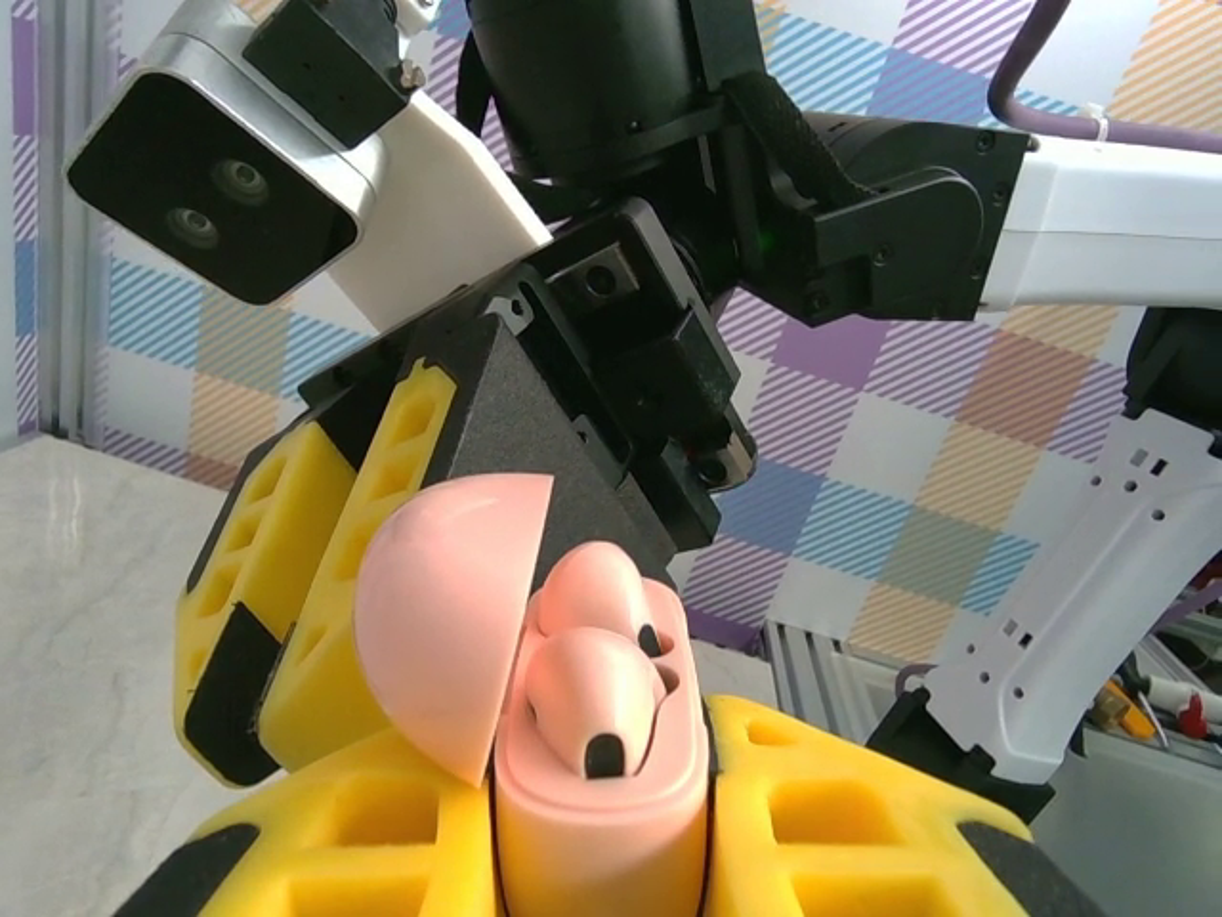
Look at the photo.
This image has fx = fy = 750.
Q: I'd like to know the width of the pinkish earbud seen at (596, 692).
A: 12mm
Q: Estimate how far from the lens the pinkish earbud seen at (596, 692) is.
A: 64mm
